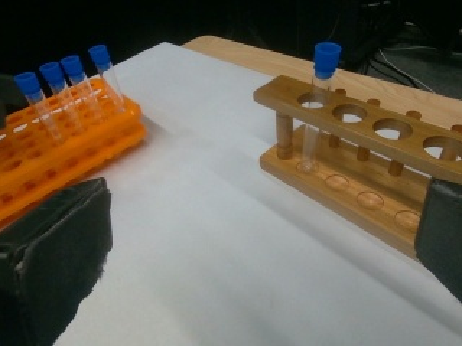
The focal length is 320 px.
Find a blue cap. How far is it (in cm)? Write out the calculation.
Location: (327, 49)
Endpoints: (325, 79), (329, 41)
Apparent size = √((329 - 325)² + (79 - 41)²) = 38 px
True size ≈ 2.4 cm
Distance from the camera = focal length × true size / apparent size = 320 × 2.4 / 38 = 20.2 cm
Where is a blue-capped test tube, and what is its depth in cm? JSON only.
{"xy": [25, 80], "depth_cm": 26.0}
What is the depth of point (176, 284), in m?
0.233
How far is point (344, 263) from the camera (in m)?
0.227
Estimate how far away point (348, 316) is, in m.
0.200
